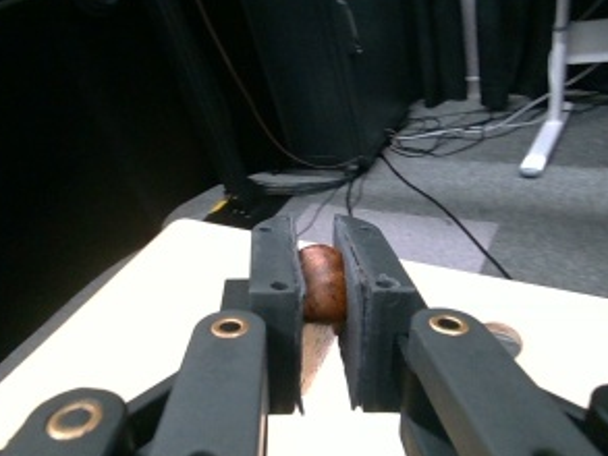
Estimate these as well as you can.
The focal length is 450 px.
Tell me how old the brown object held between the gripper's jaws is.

I can't tell its age from the photo.

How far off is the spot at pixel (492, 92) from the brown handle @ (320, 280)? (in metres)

2.12

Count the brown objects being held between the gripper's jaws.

There is one brown object held between the jaws.

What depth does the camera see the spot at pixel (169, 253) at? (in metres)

0.71

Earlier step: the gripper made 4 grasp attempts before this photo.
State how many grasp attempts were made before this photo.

The gripper made 4 grasp attempts before this photo.

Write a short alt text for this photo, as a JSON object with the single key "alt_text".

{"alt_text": "A dark gripper holds a rounded brown object above a white surface, with cables on a grey carpet behind."}

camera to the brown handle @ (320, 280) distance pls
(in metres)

0.10

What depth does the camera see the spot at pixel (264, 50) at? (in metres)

1.59

